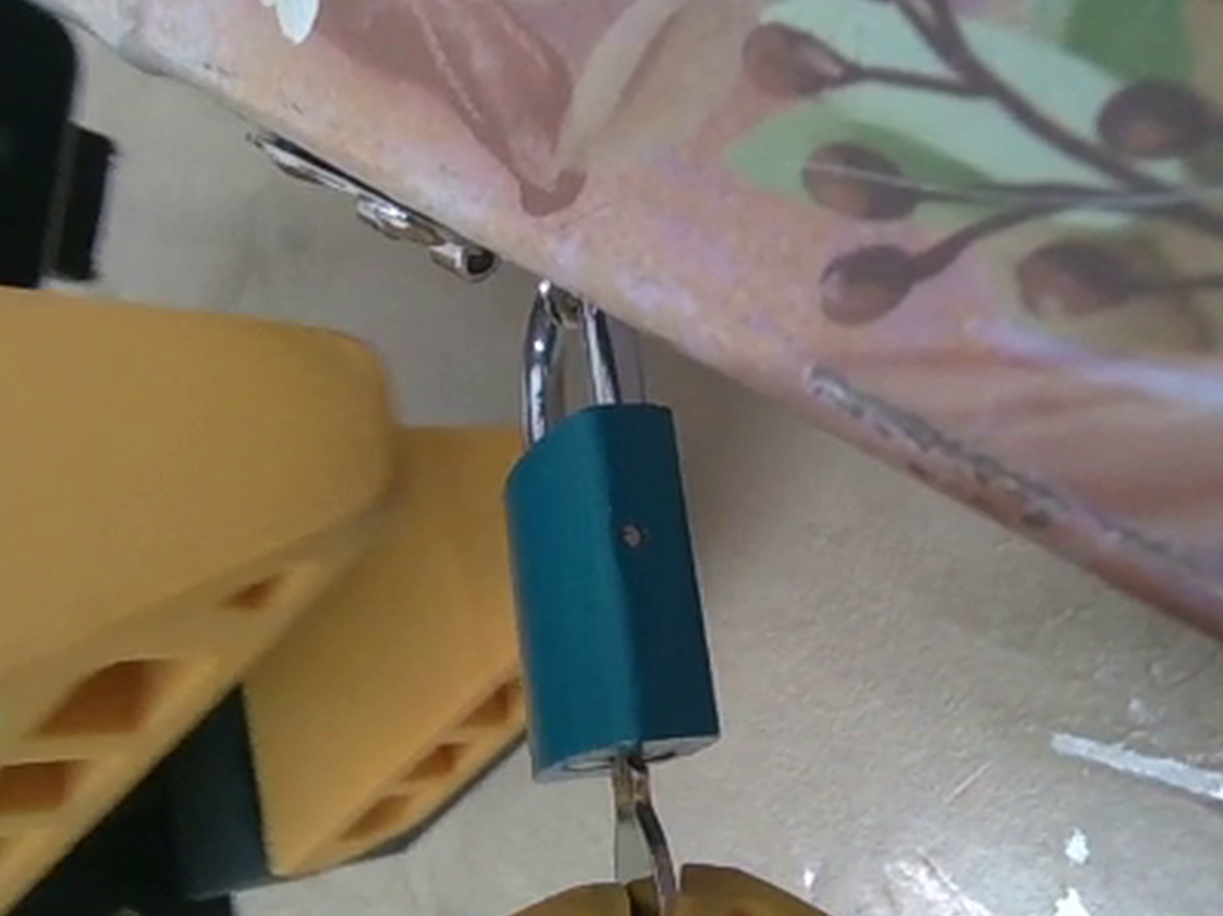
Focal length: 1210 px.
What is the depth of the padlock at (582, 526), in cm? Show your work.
Real size ≈ 1.4 cm
Opposite edges: (510, 536), (687, 514)
Apparent size = √((687 − 510)² + (536 − 514)²) = 178 px
Depth = focal length × real size ÷ apparent size = 1210 × 1.4 ÷ 178 = 9.5 cm
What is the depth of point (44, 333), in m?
0.09
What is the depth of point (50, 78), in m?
0.15
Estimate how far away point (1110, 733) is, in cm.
12.3
